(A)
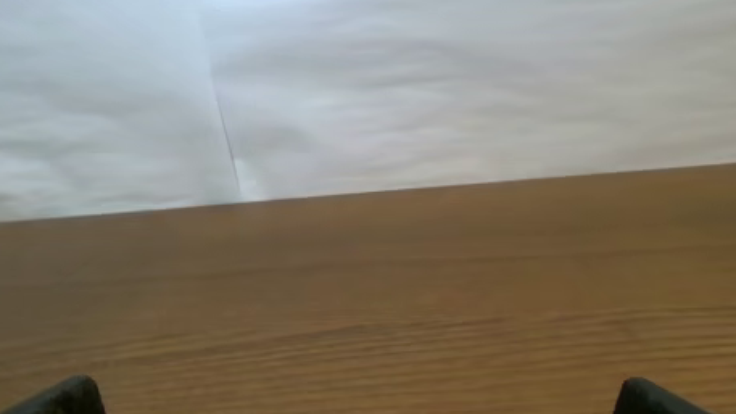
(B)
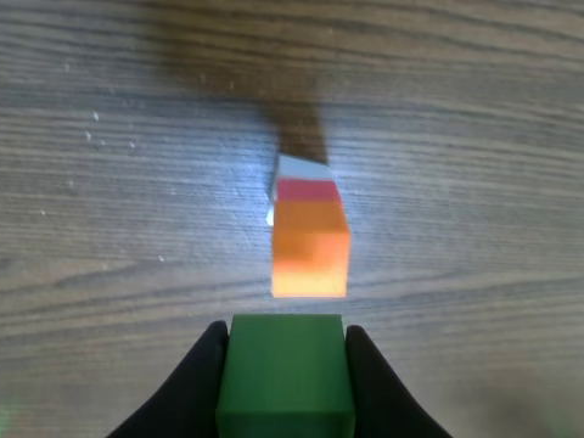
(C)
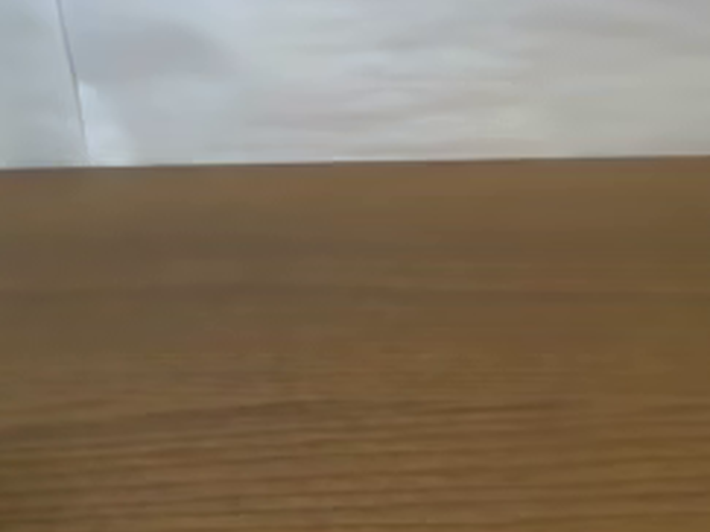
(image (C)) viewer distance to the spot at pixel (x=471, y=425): 40 cm
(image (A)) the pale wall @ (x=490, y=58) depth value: 57 cm
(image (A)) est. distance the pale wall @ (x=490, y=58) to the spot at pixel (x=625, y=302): 29 cm
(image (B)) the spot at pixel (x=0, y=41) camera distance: 17 cm
